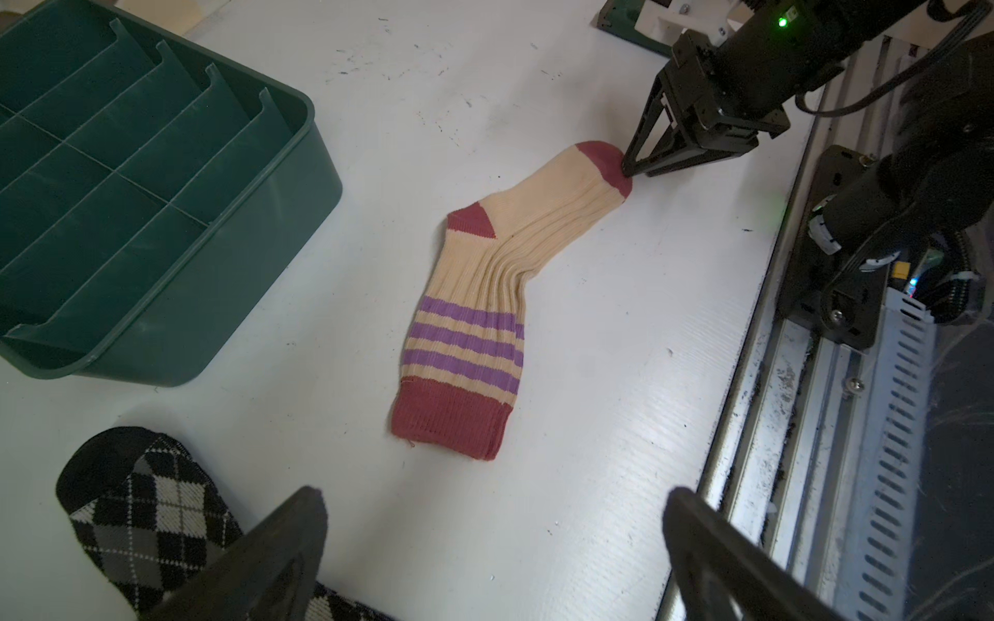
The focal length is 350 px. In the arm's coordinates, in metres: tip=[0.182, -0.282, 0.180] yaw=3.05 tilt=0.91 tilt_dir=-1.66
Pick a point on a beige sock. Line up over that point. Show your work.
Beige sock: pixel (484, 280)
Spot straight below the gripper: (494, 496)
Gap right in the picture ≈ -0.009 m
Gap up in the picture ≈ 0.159 m
Picture right, in the arm's axes = (cos(yaw), sin(yaw)) = (cos(3.05), sin(3.05)) = (-0.996, 0.091)
Picture up, in the arm's axes = (-sin(yaw), cos(yaw)) = (-0.091, -0.996)
Move = gap right * picture right + gap up * picture up = -0.009 * (-0.996, 0.091) + 0.159 * (-0.091, -0.996) = (-0.006, -0.159) m
Target = tip + move = (0.182, -0.282) + (-0.006, -0.159) = (0.176, -0.441) m
Length of the move = sqrt((-0.006)^2 + (-0.159)^2) = 0.159 m
Lined up already (within 0.02 m)? 0.159 >= 0.02, so no
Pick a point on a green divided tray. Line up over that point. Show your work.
Green divided tray: pixel (215, 300)
Spot straight below the gripper: (494, 496)
Gap right in the picture ≈ -0.208 m
Gap up in the picture ≈ 0.123 m
Picture right, in the arm's axes = (cos(yaw), sin(yaw)) = (cos(3.05), sin(3.05)) = (-0.996, 0.091)
Picture up, in the arm's axes = (-sin(yaw), cos(yaw)) = (-0.091, -0.996)
Move = gap right * picture right + gap up * picture up = -0.208 * (-0.996, 0.091) + 0.123 * (-0.091, -0.996) = (0.196, -0.141) m
Target = tip + move = (0.182, -0.282) + (0.196, -0.141) = (0.378, -0.423) m
Length of the move = sqrt(0.196^2 + (-0.141)^2) = 0.241 m
Lined up already (within 0.02 m)? 0.241 >= 0.02, so no
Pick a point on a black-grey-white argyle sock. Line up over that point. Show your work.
Black-grey-white argyle sock: pixel (145, 516)
Spot straight below the gripper: (494, 496)
Gap right in the picture ≈ -0.234 m
Gap up in the picture ≈ -0.010 m
Picture right, in the arm's axes = (cos(yaw), sin(yaw)) = (cos(3.05), sin(3.05)) = (-0.996, 0.091)
Picture up, in the arm's axes = (-sin(yaw), cos(yaw)) = (-0.091, -0.996)
Move = gap right * picture right + gap up * picture up = -0.234 * (-0.996, 0.091) + (-0.010) * (-0.091, -0.996) = (0.234, -0.011) m
Target = tip + move = (0.182, -0.282) + (0.234, -0.011) = (0.416, -0.293) m
Length of the move = sqrt(0.234^2 + (-0.011)^2) = 0.234 m
Lined up already (within 0.02 m)? 0.234 >= 0.02, so no
